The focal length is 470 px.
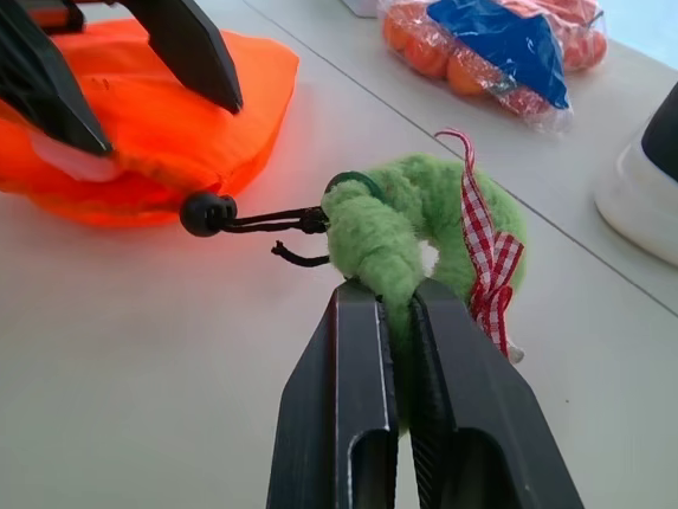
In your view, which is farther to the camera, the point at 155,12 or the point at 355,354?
the point at 155,12

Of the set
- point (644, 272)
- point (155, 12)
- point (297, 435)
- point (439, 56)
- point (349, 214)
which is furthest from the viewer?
point (439, 56)

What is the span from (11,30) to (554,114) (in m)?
0.351

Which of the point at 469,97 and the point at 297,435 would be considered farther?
the point at 469,97

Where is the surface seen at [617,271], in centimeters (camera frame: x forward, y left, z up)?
(26.9, -16.1, -1.0)

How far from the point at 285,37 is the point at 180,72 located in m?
0.241

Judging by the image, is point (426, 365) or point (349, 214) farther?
point (349, 214)

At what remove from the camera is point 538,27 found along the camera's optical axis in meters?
0.348

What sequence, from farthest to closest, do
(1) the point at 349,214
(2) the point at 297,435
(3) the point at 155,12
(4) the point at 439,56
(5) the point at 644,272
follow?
(4) the point at 439,56 → (5) the point at 644,272 → (3) the point at 155,12 → (1) the point at 349,214 → (2) the point at 297,435

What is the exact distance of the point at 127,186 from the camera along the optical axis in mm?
191

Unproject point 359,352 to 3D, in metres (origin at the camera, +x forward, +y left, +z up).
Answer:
(0.067, -0.003, -0.014)

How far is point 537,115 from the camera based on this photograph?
362mm

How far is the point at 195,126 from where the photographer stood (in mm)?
199

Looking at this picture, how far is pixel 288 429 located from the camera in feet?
0.201

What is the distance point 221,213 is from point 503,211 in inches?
4.02

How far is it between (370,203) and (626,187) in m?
0.253

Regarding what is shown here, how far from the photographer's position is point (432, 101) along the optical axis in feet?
1.244

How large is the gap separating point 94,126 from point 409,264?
11.2cm

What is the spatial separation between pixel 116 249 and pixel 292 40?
27.9cm

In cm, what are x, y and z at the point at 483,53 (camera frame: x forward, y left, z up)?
(35.7, -11.0, 15.2)

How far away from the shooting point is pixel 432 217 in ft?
0.387

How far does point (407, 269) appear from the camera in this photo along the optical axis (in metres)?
0.088

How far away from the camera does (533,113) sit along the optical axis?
0.361m
